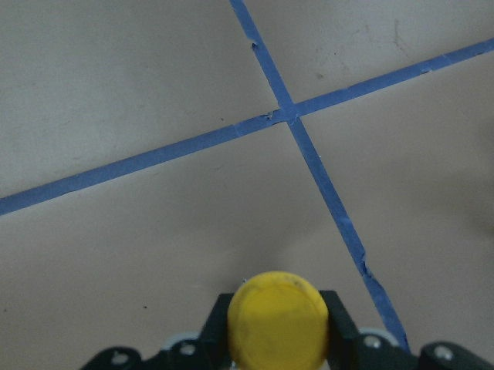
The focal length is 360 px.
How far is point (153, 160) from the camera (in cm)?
22.7
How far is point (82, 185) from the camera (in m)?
0.218
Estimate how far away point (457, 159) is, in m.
0.247
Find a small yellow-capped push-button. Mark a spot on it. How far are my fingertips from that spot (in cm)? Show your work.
Where the fingertips would meet: pixel (274, 314), depth ≈ 16.0 cm
Small yellow-capped push-button: pixel (279, 331), depth ≈ 12.6 cm
Forward = object depth - fingertip depth = 12.6 - 16.0 = -3.4 cm
Right of the fingertips ≈ -0.1 cm
Down from the fingertips ≈ -0.6 cm
Straight-line distance = sqrt(forward^2 + right^2 + down^2) = sqrt((-3.4)^2 + (-0.1)^2 + (-0.6)^2) = 3.5 cm
